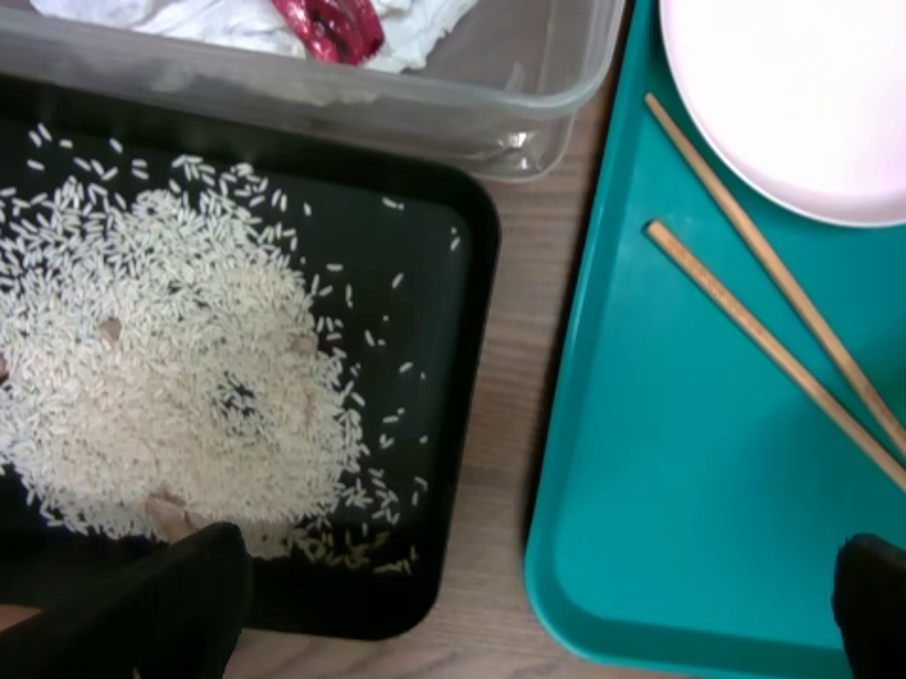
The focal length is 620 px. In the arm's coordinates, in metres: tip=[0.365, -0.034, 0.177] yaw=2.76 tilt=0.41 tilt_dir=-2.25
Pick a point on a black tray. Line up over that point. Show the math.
Black tray: pixel (12, 563)
Going straight down, the gripper lands at: (490, 388)
Error right in the picture ≈ -0.196 m
Error up in the picture ≈ -0.070 m
Picture right, in the arm's axes = (cos(yaw), sin(yaw)) = (cos(2.76), sin(2.76)) = (-0.928, 0.372)
Picture up, in the arm's axes = (-sin(yaw), cos(yaw)) = (-0.372, -0.928)
Move = error right × picture right + error up × picture up = -0.196 × (-0.928, 0.372) + (-0.070) × (-0.372, -0.928) = (0.208, -0.008) m
Target = tip + move = (0.365, -0.034) + (0.208, -0.008) = (0.573, -0.042) m
Distance to move = √(0.208² + (-0.008)²) = 0.208 m
Lined up before the move (within 0.02 m)? 0.208 ≥ 0.02, so no
